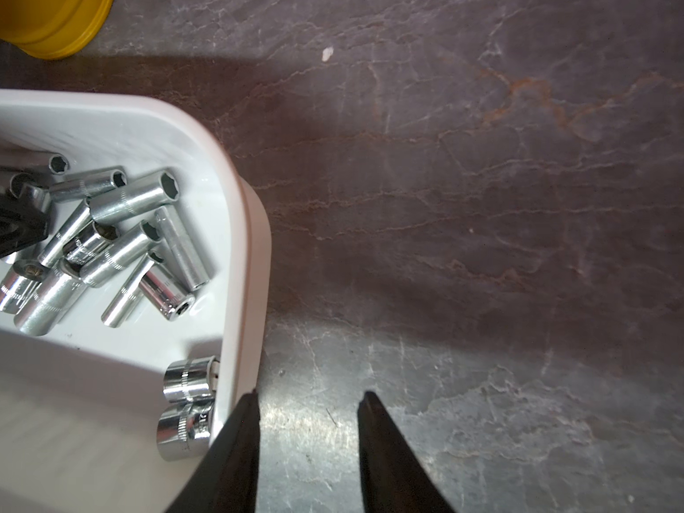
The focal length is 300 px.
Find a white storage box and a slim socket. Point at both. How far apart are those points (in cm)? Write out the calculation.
White storage box: at (21, 419), depth ≈ 16.9 cm
Slim socket: at (148, 192), depth ≈ 16.5 cm
Offset across the image ≈ 14.1 cm
Depth offset = 16.9 - 16.5 = 0.4 cm
Straight-line distance = √(offset across the image² + depth offset²) = √(14.1² + 0.4²) = 14.1 cm
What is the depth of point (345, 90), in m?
0.157
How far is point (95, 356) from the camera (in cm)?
18.4
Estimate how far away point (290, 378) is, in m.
0.159
